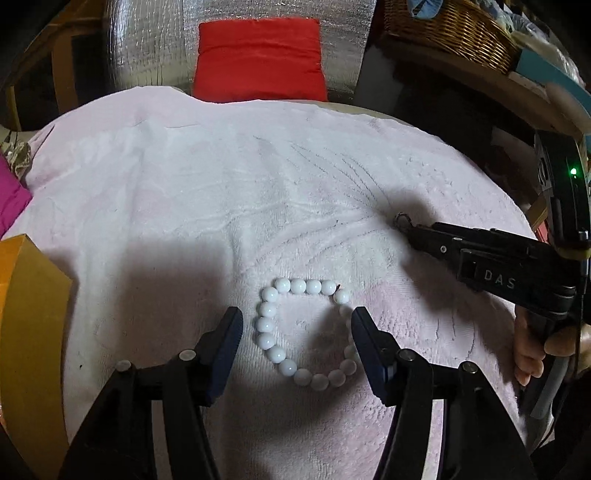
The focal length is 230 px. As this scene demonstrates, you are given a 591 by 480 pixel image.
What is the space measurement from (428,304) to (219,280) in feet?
0.47

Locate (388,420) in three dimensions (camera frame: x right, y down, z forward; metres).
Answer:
(0.053, 0.094, 0.094)

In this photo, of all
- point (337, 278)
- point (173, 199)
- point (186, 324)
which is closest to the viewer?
point (186, 324)

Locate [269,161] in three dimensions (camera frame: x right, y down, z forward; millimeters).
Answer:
(-27, -99, 228)

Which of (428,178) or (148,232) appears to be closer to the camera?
(148,232)

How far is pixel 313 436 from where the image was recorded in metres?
0.09

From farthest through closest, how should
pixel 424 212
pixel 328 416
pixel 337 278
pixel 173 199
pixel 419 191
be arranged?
pixel 419 191 > pixel 424 212 > pixel 173 199 > pixel 337 278 > pixel 328 416

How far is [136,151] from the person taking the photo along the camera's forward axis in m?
0.24

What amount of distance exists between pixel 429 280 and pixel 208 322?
0.16m

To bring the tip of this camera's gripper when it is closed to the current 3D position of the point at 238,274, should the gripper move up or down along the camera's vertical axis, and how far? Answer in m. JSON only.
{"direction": "up", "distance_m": 0.022}

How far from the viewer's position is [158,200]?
17.6cm

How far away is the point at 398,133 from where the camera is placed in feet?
1.14

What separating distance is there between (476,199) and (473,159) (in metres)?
0.54

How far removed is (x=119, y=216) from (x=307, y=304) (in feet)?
0.61

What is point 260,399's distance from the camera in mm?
98

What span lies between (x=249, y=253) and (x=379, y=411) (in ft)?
0.42

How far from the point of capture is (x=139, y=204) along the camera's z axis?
0.562 ft

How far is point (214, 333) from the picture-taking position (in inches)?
3.59

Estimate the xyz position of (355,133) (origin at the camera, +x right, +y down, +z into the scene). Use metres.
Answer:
(0.095, -0.188, 0.311)

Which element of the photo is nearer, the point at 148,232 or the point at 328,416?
the point at 328,416

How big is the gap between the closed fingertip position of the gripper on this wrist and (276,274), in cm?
2.6

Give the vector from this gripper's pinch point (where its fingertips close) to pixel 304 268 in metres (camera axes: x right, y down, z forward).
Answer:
(0.006, -0.025, 0.015)

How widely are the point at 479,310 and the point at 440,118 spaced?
916mm

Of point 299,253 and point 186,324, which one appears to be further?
point 299,253

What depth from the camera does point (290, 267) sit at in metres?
0.14

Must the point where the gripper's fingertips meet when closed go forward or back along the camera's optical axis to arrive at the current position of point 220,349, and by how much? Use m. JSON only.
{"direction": "back", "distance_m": 0.049}

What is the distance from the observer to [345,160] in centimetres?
24.7
